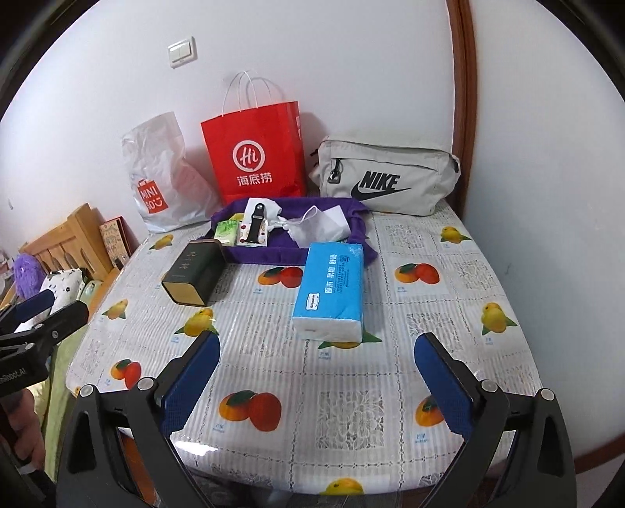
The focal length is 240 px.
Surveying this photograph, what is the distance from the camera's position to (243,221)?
1.661ft

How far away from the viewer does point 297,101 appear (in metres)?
0.550

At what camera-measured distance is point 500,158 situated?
0.444 meters

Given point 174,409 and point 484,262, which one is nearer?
point 174,409

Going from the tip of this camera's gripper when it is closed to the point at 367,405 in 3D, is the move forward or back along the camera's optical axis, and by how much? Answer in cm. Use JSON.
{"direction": "forward", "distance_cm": 11.9}

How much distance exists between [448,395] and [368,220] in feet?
1.650

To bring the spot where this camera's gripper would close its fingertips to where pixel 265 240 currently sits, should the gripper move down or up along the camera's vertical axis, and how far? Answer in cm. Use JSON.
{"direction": "up", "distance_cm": 9.0}

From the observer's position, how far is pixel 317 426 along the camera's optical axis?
0.234m

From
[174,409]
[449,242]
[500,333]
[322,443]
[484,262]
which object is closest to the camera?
[174,409]

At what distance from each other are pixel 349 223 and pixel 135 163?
55.6 centimetres

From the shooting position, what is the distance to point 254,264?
1.527ft

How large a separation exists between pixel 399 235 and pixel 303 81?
19.09 inches

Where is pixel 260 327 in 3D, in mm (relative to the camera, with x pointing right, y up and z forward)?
(-88, -95, 353)

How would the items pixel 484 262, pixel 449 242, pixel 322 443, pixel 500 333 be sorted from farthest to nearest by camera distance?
pixel 449 242 > pixel 484 262 > pixel 500 333 > pixel 322 443

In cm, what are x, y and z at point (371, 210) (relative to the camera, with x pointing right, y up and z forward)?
(13.4, 13.7, 57.4)

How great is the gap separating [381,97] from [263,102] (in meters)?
0.333

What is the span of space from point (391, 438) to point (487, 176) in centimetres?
67.6

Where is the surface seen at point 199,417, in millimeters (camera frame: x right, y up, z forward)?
(-156, -201, 243)

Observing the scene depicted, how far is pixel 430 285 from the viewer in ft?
1.254

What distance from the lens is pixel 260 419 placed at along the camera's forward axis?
9.62 inches

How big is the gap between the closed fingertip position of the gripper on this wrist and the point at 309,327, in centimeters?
18.4

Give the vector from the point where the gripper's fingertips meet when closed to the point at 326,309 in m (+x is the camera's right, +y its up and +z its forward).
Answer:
(0.010, -0.018, 0.170)

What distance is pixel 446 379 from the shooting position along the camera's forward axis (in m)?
0.077

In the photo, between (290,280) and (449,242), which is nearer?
(290,280)

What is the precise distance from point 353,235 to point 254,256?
0.192 meters

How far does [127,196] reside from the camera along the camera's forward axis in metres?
0.699

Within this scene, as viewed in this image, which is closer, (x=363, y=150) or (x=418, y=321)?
(x=418, y=321)
